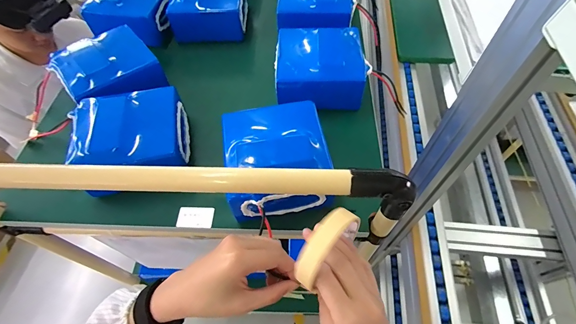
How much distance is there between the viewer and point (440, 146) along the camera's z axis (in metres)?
0.544

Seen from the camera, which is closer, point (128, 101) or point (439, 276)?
point (128, 101)

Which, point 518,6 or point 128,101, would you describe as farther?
point 128,101

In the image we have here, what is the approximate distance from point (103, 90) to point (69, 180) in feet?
0.729

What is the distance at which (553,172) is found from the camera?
958 mm

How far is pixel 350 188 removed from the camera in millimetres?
317

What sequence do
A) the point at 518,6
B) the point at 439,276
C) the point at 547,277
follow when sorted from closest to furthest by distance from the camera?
the point at 518,6 → the point at 439,276 → the point at 547,277

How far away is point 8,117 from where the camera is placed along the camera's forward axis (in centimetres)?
100.0

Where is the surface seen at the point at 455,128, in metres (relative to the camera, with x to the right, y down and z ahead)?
(0.269, -0.054, 0.489)

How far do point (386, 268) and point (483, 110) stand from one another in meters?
0.870

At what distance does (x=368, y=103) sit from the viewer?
1.781ft

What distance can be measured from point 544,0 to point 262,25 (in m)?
0.530

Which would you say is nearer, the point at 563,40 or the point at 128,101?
the point at 563,40

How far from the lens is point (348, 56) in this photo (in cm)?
50.3

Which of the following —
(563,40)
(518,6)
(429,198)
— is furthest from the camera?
(429,198)

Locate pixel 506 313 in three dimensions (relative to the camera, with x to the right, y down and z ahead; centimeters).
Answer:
(76.0, 52.6, 105.6)

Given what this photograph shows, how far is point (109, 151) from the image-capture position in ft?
1.351

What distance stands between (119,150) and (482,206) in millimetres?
1388

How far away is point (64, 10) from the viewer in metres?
0.766

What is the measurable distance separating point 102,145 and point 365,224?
0.380 m

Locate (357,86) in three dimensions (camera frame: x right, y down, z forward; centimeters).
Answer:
(11.3, -12.3, 49.1)

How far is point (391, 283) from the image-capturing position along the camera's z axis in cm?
110.6

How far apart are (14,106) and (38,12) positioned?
0.416 meters
